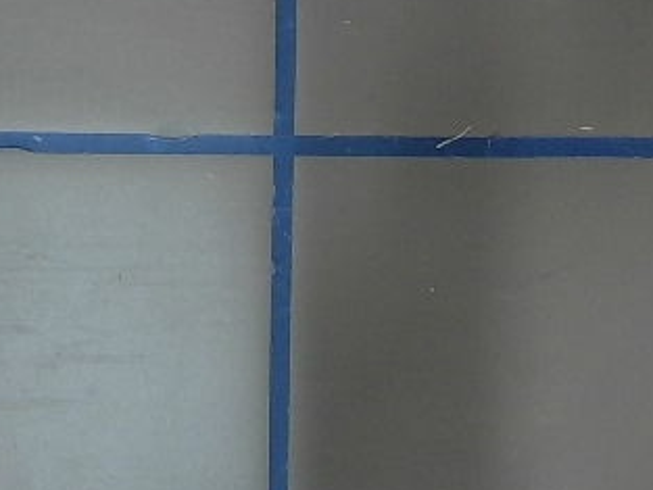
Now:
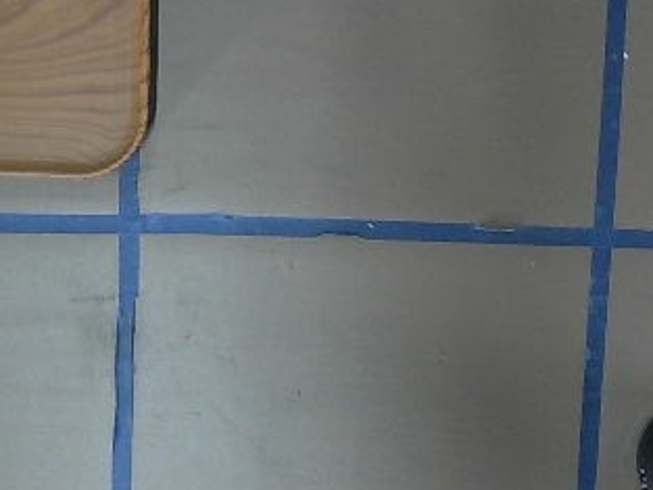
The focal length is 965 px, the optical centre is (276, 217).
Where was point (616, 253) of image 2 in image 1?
[299, 161]
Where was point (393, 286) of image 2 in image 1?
[65, 202]
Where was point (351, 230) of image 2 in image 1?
[17, 143]
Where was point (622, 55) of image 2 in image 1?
out of view
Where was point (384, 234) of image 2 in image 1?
[53, 147]
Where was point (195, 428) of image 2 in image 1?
out of view
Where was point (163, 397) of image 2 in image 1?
out of view
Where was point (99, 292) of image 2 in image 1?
out of view
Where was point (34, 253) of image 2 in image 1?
out of view
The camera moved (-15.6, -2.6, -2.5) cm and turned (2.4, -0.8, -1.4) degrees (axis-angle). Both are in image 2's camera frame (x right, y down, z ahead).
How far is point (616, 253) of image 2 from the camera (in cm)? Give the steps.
Match in image 1: (299, 161)
Lens distortion: small
With the camera's turn undone = (299, 161) rotated by (-2.4, 0.8, 1.4) degrees = (313, 202)
Disparity in x = 313 - 616 = -303 px
Pixels from centre = 313 - 276 = 37 px
Depth = (focal length * move right - pixels from centre * move ahead) / disparity = (965 * (-15.6) - 37 * (-2.5)) / (-303) = (-15054 - (-92.5)) / (-303) = -14961.5 / (-303) = 49.4 cm
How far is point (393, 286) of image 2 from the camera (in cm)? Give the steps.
Match in image 1: (65, 202)
Lens distortion: small
With the camera's turn undone = (65, 202) rotated by (-2.4, 0.8, 1.4) degrees = (79, 237)
Disparity in x = 79 - 393 = -314 px
Pixels from centre = 79 - 276 = -197 px
Depth = (focal length * move right - pixels from centre * move ahead) / disparity = (965 * (-15.6) - (-197) * (-2.5)) / (-314) = (-15054 - 492.5) / (-314) = -15546.5 / (-314) = 49.5 cm
